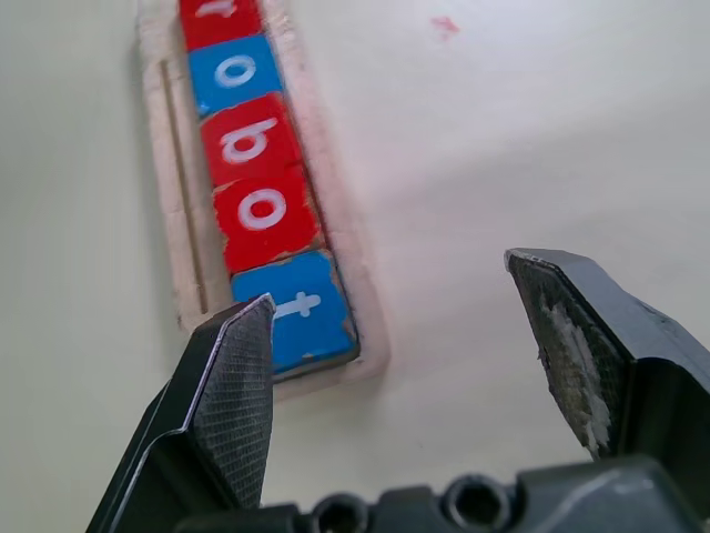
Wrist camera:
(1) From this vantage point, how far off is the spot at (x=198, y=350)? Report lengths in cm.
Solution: about 7.4 centimeters
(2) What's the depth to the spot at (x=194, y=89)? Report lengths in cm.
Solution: about 15.8 centimeters
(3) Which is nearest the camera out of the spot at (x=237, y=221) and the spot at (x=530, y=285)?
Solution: the spot at (x=530, y=285)
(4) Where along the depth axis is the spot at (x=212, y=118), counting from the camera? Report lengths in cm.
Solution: about 15.2 centimeters
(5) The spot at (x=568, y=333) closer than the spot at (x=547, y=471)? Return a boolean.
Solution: false
